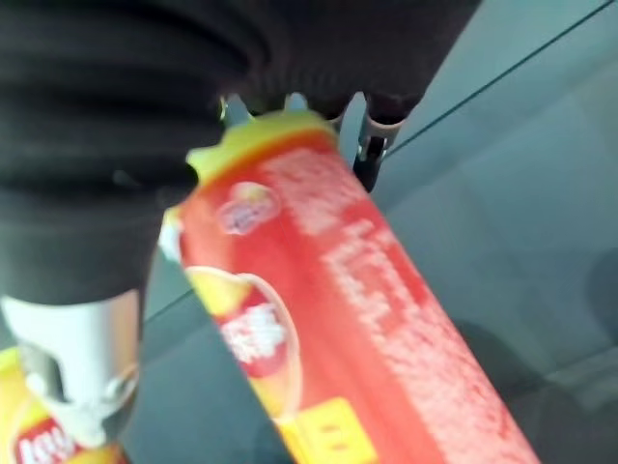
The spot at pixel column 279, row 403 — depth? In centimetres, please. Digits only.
7.9
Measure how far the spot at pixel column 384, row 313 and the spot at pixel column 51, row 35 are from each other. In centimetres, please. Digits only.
7.8
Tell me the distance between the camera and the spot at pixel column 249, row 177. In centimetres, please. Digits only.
8.0
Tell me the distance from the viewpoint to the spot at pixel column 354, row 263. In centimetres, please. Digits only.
7.9
